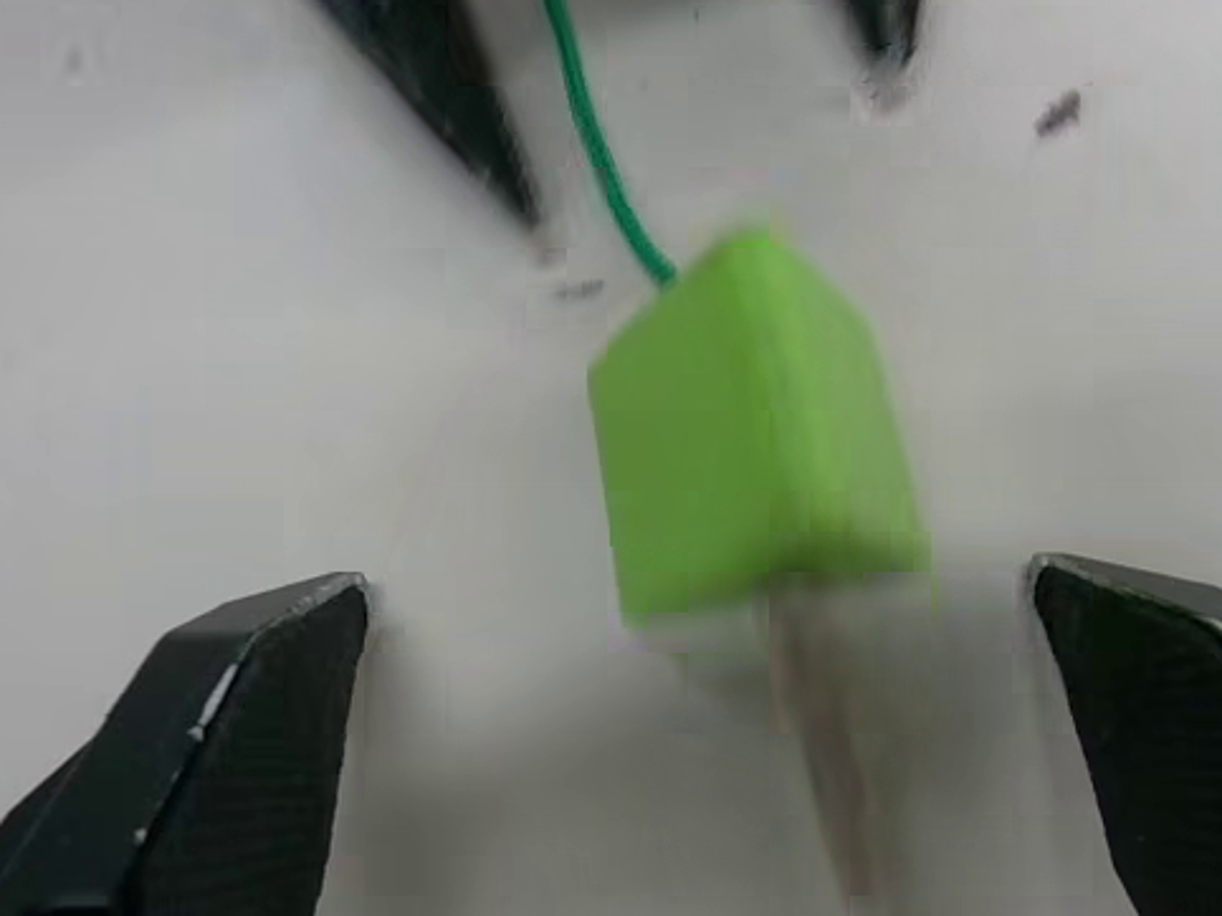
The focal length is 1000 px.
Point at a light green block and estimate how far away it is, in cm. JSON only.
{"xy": [750, 449], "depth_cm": 8.4}
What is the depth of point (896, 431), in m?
0.104
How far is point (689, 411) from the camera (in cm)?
9.1
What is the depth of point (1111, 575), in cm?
8.9
